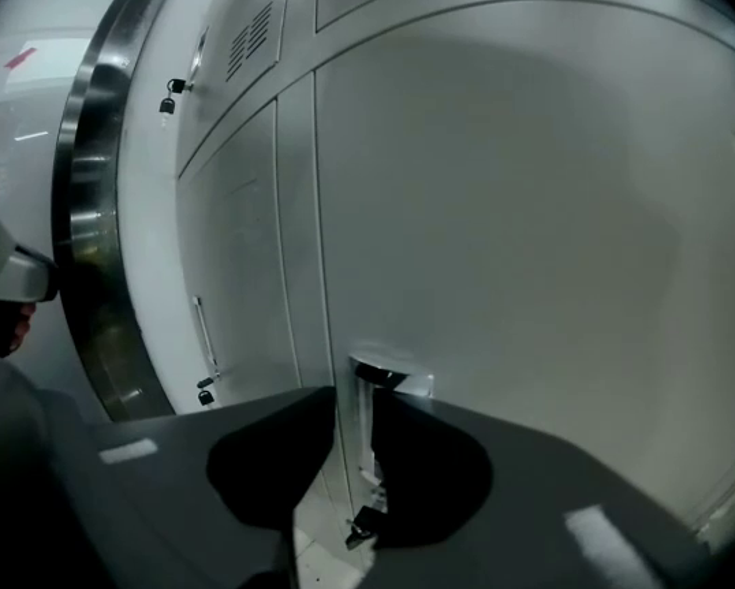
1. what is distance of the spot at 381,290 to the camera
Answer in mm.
Maybe 82 mm.
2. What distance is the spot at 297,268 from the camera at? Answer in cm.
Roughly 11 cm.
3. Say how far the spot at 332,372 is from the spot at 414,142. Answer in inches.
~4 in
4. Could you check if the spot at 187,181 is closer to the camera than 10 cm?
no
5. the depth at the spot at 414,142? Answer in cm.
6 cm.
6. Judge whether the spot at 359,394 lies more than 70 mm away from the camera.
yes
